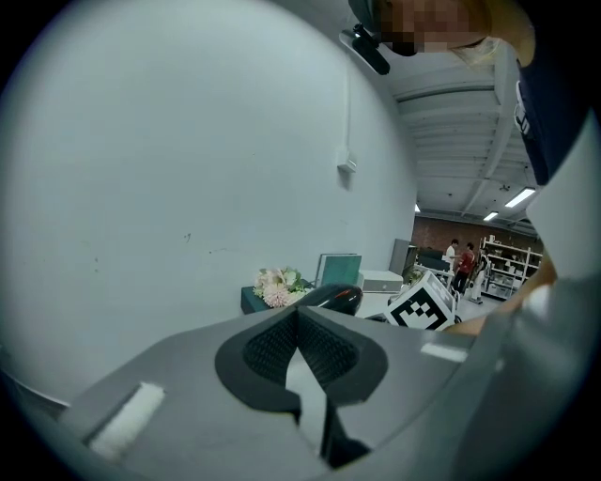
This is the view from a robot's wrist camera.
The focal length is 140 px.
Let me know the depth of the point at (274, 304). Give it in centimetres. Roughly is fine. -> About 31 centimetres.
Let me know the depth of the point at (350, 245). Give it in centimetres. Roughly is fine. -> About 71 centimetres.
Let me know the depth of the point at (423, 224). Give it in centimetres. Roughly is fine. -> About 492 centimetres.
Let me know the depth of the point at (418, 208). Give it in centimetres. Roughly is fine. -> About 446 centimetres.
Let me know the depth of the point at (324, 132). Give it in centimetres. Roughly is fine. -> About 48 centimetres.
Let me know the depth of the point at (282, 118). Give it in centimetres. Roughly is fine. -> About 37 centimetres.
